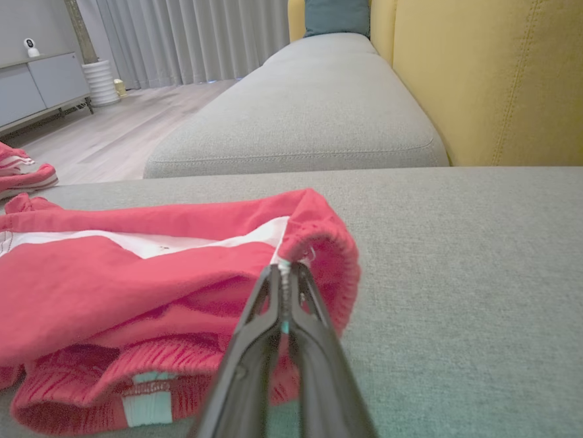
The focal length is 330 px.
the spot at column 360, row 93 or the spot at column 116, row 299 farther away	The spot at column 360, row 93
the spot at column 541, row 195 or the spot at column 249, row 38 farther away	The spot at column 249, row 38
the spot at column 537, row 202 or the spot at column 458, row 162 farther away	The spot at column 458, row 162
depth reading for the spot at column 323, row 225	10.5 cm
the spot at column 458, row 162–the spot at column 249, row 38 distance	342.2 cm
